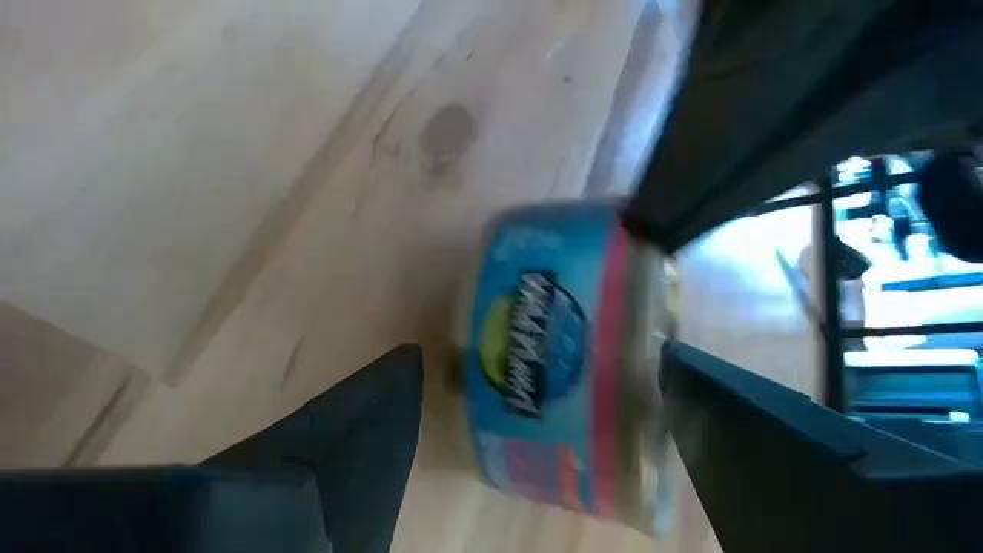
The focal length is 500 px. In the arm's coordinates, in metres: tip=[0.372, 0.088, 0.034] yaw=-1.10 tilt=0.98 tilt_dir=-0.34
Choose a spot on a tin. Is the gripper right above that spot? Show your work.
Tin: at (561, 377)
Where the gripper would land: (551, 361)
Offset right in the picture ≈ -0.004 m
Offset up in the picture ≈ -0.004 m
Picture right, in the arm's axes = (cos(yaw), sin(yaw)) = (cos(-1.10), sin(-1.10)) = (0.454, -0.891)
Picture up, in the arm's axes = (-sin(yaw), cos(yaw)) = (0.891, 0.454)
Move = offset right × picture right + offset up × picture up = -0.004 × (0.454, -0.891) + (-0.004) × (0.891, 0.454) = (-0.005, 0.002) m
Target = tip + move = (0.372, 0.088) + (-0.005, 0.002) = (0.367, 0.090) m
Length of the move = √((-0.005)² + 0.002²) = 0.005 m
Lined up (within 0.02 m)? 0.005 < 0.02, so yes
